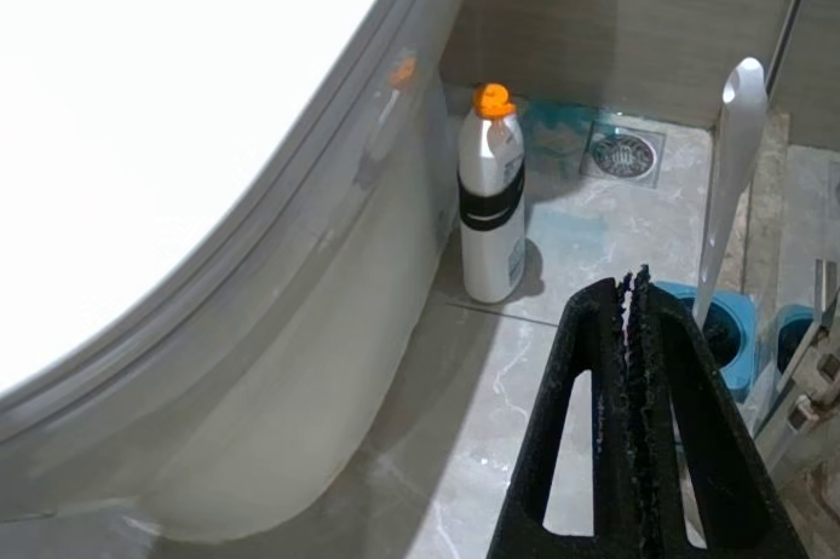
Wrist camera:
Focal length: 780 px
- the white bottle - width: 5.6 centimeters
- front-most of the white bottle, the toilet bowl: The toilet bowl
